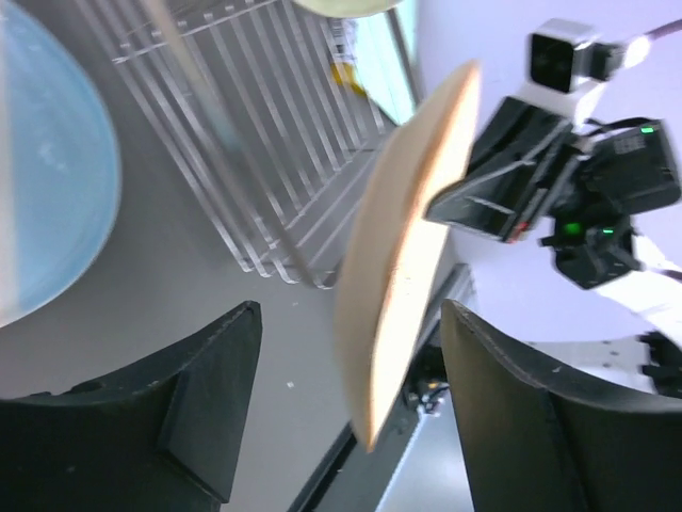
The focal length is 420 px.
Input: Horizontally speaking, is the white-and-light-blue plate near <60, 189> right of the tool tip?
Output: No
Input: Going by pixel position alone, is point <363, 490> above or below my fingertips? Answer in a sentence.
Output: In the shot, point <363, 490> is below the fingertips.
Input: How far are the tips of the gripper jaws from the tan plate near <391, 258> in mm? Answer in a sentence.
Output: The gap from the gripper tips to the tan plate near <391, 258> is around 29mm.
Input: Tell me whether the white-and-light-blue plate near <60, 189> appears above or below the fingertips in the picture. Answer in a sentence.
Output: In the picture, the white-and-light-blue plate near <60, 189> is above the fingertips.
